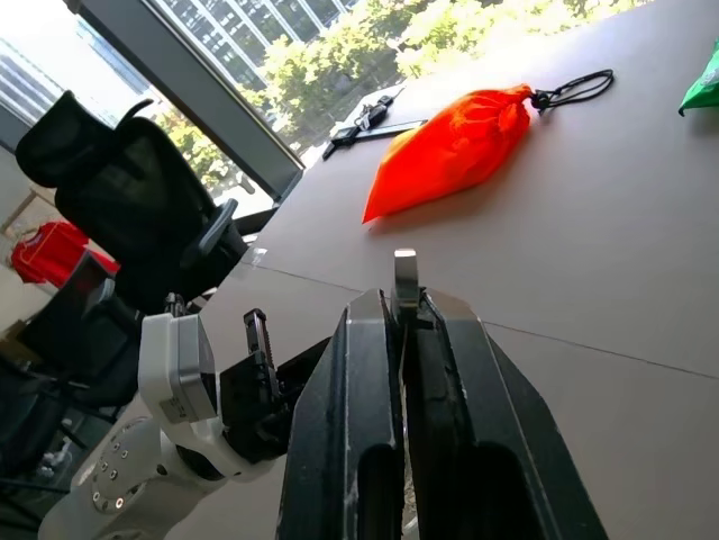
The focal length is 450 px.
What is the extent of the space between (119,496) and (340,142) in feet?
2.163

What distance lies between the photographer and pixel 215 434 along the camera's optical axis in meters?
0.233

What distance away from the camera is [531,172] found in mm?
415

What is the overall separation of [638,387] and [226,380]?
229 millimetres

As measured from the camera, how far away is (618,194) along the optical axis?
33.5 cm

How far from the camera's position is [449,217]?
0.452 meters

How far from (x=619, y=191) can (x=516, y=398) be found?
1.096ft

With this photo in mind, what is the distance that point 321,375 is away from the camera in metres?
0.069

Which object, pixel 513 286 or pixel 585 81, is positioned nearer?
pixel 513 286

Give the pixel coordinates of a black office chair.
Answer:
(125, 203)

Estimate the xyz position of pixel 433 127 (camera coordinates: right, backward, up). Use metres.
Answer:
(0.076, -0.445, 0.150)

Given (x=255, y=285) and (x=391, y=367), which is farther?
(x=255, y=285)

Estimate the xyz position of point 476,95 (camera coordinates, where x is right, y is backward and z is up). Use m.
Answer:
(0.118, -0.436, 0.180)

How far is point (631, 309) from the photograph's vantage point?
274mm

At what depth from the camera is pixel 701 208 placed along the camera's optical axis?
0.940 ft

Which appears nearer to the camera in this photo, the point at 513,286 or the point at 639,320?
the point at 639,320

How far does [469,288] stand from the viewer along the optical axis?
0.373 meters

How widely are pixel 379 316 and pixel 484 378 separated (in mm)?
22
